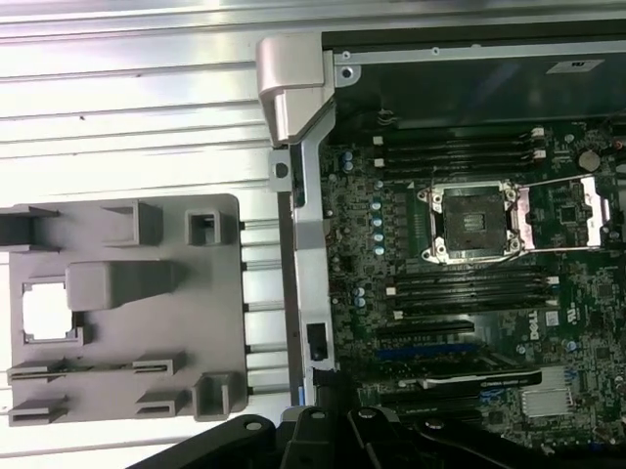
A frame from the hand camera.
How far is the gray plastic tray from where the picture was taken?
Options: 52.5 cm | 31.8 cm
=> 31.8 cm
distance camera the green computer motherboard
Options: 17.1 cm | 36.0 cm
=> 36.0 cm
